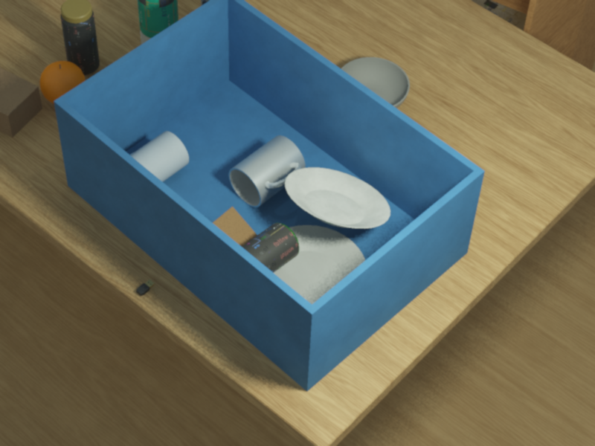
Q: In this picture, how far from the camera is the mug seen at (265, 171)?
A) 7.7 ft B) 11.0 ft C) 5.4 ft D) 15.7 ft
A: A
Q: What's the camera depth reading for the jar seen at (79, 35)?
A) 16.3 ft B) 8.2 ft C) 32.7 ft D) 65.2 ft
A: B
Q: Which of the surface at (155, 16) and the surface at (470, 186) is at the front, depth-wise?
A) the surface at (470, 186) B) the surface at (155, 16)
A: A
